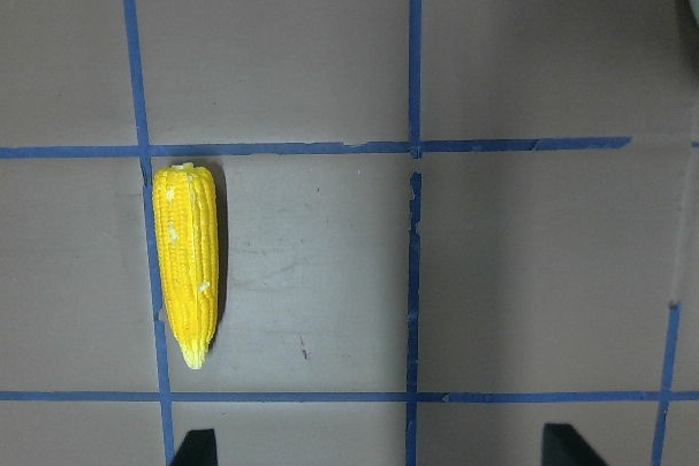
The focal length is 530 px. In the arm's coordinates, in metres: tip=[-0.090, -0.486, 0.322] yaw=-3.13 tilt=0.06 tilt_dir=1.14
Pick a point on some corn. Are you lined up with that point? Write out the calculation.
Corn: at (185, 220)
Where the gripper would land: (359, 249)
Offset right in the image: about -0.144 m
Offset up in the image: about 0.036 m
Image right, in the arm's axes = (cos(yaw), sin(yaw)) = (cos(-3.13), sin(-3.13)) = (-1.000, -0.012)
Image up, in the arm's axes = (-sin(yaw), cos(yaw)) = (0.012, -1.000)
Move = offset right * image right + offset up * image up = -0.144 * (-1.000, -0.012) + 0.036 * (0.012, -1.000) = (0.144, -0.034) m
Target = tip + move = (-0.090, -0.486) + (0.144, -0.034) = (0.054, -0.520) m
Distance to move = sqrt(0.144^2 + (-0.034)^2) = 0.148 m
Lined up (within 0.02 m)? 0.148 >= 0.02, so no
